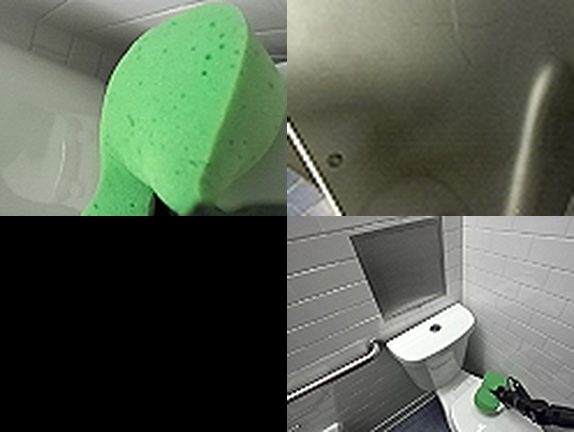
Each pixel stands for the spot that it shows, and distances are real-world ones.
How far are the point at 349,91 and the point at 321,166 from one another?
0.165ft

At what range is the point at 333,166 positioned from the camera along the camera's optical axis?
7.36 inches

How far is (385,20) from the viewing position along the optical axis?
188 millimetres

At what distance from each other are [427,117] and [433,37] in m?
0.055

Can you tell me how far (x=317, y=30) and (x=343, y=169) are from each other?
0.086 metres

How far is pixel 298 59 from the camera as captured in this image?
0.173 metres

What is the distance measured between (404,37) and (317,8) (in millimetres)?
53

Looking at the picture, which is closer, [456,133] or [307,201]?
[456,133]

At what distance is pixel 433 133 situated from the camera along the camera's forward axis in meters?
0.208

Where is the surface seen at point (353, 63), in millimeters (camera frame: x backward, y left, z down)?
(-184, 48, -28)

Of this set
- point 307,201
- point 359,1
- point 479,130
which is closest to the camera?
point 359,1

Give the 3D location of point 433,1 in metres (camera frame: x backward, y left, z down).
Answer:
(-0.197, -0.003, -0.070)

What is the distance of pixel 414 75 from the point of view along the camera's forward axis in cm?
19.8

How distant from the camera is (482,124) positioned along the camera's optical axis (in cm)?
21.9

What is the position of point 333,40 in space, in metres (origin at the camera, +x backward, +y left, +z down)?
(-0.179, 0.057, -0.040)

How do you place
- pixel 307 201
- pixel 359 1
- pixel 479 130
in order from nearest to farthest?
pixel 359 1
pixel 479 130
pixel 307 201

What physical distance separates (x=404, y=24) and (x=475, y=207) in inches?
5.84

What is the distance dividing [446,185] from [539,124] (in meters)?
0.088

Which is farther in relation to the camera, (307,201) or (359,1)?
(307,201)

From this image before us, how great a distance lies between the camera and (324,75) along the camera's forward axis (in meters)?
0.179

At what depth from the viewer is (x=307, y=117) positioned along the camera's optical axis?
17.8 centimetres

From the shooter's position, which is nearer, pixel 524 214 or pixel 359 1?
pixel 359 1

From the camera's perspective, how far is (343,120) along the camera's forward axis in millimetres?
186
